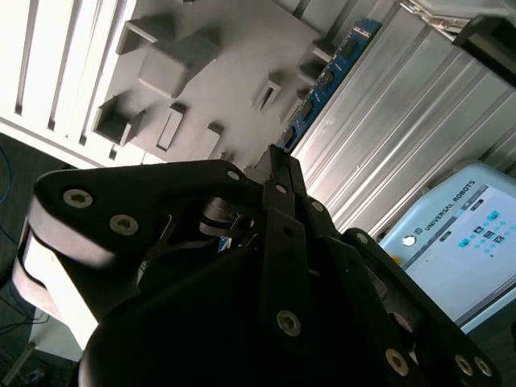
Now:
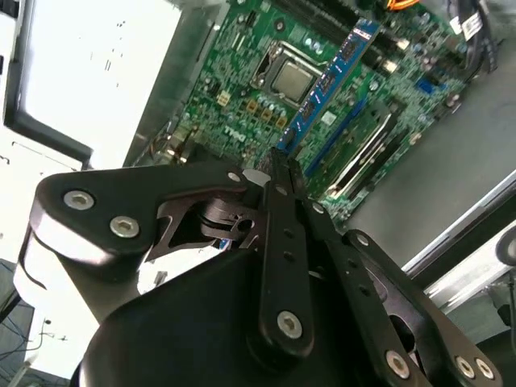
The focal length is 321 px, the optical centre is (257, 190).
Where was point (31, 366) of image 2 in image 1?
[36, 347]
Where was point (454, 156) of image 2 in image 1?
out of view
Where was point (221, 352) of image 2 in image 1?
on the gripper
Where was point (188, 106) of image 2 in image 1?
out of view
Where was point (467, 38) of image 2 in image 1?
out of view
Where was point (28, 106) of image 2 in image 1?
out of view
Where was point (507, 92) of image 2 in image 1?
out of view
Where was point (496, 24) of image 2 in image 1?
out of view
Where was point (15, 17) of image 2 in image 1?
out of view
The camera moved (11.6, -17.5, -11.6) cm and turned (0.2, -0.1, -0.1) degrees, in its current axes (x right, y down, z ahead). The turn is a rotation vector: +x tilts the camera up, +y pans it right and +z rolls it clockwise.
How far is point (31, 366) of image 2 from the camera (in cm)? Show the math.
Match in image 1: (36, 347)
Lens distortion: small
With the camera's turn undone = (36, 347) rotated by (-0.2, 0.1, 0.1) degrees = (36, 348)
Shift in y = 348 − 366 = -18 px
Pixels from centre = 348 − 190 = 158 px
Depth = (focal length × move down − pixels from centre × move ahead) / shift = (321 × (-17.5) − 158 × (-11.6)) / (-18) = (-5617.5 − (-1832.8)) / (-18) = -3784.7 / (-18) = 210.3 cm
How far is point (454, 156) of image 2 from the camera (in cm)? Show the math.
Match in image 1: out of view, so can't triangulate
Depth by eye ≈ 29.5 cm
